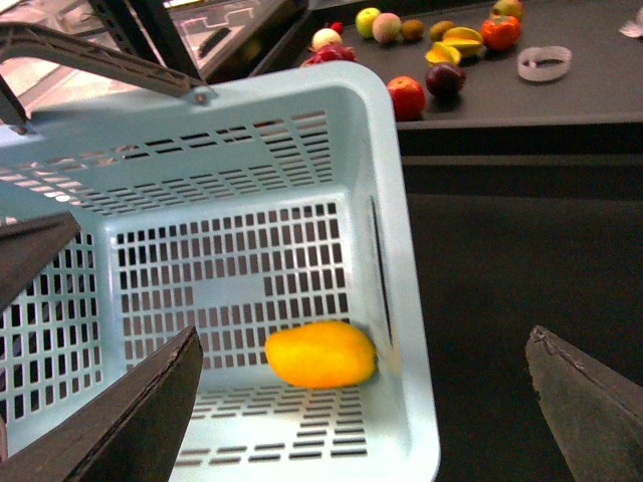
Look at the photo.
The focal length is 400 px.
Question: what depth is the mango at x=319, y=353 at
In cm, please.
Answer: 37.4

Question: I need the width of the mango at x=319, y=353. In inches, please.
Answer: 2.5

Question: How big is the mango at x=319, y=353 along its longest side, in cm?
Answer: 10.5

